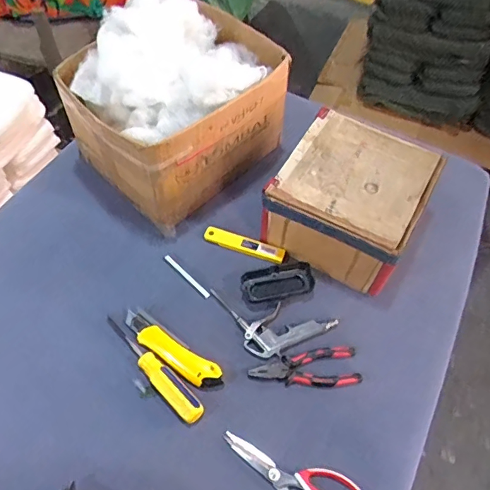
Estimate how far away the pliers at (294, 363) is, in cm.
68.3
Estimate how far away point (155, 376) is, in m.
0.658
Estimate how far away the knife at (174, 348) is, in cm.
68.4
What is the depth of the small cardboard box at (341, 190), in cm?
77.4
